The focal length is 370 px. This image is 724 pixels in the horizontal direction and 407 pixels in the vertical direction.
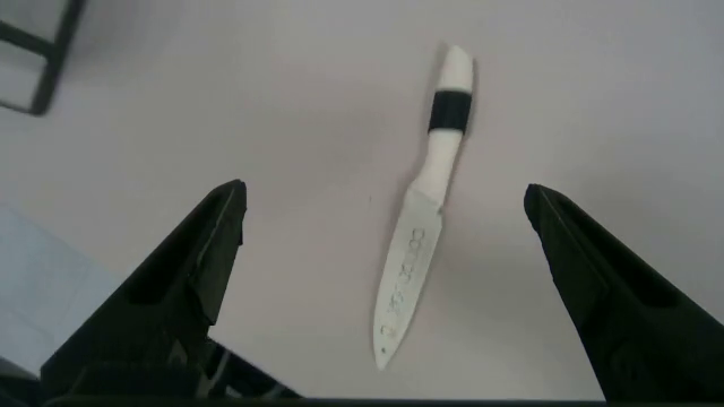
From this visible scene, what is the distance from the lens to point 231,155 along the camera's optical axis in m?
0.239

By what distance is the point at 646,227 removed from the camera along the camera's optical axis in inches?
8.24

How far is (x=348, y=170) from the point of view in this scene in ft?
0.753

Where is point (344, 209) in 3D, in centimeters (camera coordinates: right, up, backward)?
(-1.1, -0.4, -22.9)

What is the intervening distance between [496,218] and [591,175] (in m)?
0.060

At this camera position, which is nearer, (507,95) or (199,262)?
(199,262)

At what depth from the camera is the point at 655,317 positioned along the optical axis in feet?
0.238

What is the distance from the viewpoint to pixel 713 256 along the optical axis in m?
0.205

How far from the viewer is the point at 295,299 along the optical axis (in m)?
0.231

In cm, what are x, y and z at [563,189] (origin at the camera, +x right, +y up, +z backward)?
(11.8, 0.8, -21.5)

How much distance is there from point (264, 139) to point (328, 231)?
72 mm

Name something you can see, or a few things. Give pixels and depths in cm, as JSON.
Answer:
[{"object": "knife", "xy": [424, 226], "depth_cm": 21.8}]

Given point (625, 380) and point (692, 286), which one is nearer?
point (625, 380)

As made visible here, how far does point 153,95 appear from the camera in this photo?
0.247 m

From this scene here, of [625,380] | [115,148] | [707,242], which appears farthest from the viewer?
[115,148]

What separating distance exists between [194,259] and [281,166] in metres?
0.155

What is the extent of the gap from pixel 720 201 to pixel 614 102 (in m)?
0.079

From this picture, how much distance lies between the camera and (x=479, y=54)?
0.223 metres
